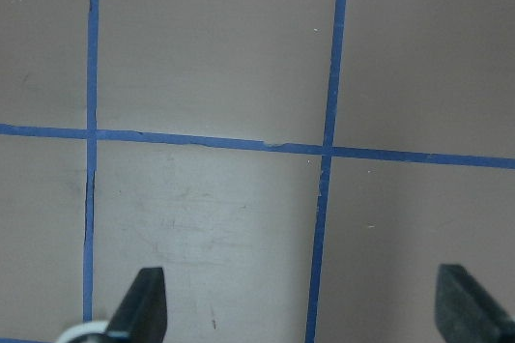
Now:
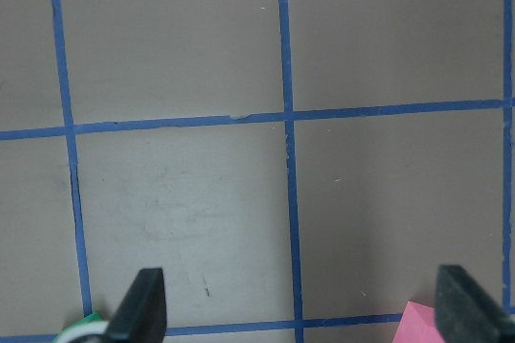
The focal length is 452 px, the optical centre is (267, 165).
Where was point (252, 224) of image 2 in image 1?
[271, 260]
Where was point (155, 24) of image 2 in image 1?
[196, 33]
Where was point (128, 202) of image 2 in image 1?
[143, 218]
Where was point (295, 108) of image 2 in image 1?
[335, 143]
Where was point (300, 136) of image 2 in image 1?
[335, 174]
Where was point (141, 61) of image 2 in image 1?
[176, 71]
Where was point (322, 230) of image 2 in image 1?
[345, 277]
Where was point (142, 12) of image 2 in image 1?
[184, 18]
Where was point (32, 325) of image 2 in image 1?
[28, 330]
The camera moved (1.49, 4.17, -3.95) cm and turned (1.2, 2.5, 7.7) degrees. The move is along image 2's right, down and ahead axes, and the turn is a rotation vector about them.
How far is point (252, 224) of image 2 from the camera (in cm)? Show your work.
Match in image 1: (271, 260)
Lens distortion: small
With the camera's turn undone = (271, 260) rotated by (-1.2, -2.5, -7.7) degrees = (265, 270)
Parallax in y = 270 - 224 = 46 px
Pixels from centre = 270 - 165 = 105 px
Depth = (focal length * move down - pixels from centre * move ahead) / parallax = (452 * 4.17 - 105 * (-3.95)) / 46 = (1884.84 - (-414.75)) / 46 = 2299.59 / 46 = 50.0 cm
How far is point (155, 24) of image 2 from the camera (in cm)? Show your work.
Match in image 1: (196, 33)
Lens distortion: small
With the camera's turn undone = (196, 33) rotated by (-1.2, -2.5, -7.7) degrees = (160, 54)
Parallax in y = 54 - 24 = 30 px
Pixels from centre = 54 - 165 = -111 px
Depth = (focal length * move down - pixels from centre * move ahead) / parallax = (452 * 4.17 - (-111) * (-3.95)) / 30 = (1884.84 - 438.45) / 30 = 1446.39 / 30 = 48.2 cm
